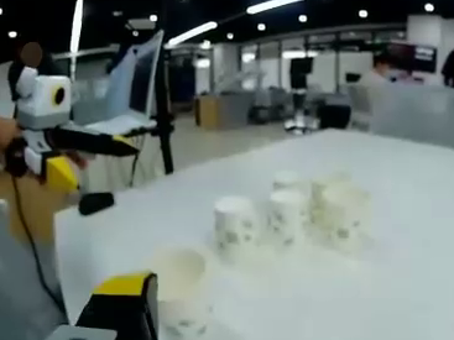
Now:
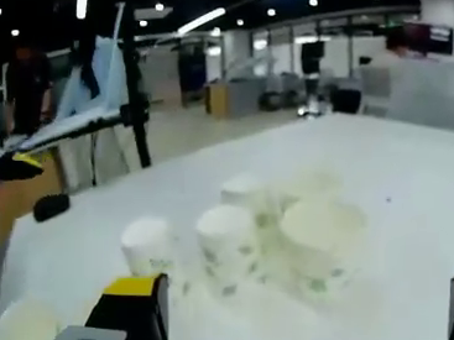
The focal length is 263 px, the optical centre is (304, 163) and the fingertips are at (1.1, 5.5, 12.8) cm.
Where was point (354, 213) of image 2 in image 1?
[354, 212]
